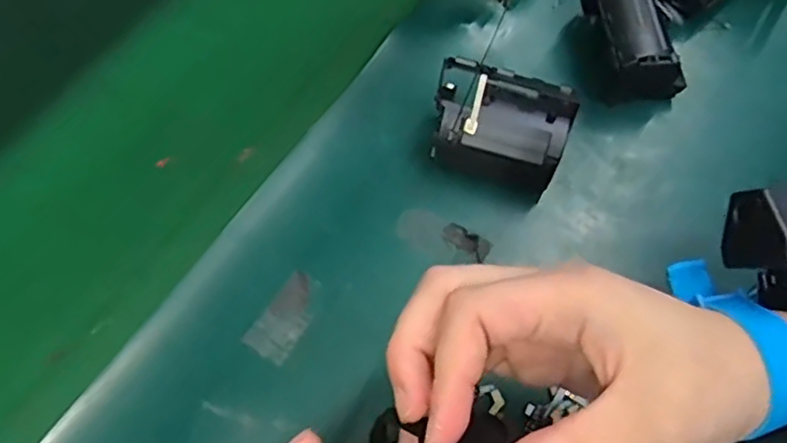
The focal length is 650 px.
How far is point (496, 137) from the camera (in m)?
0.314
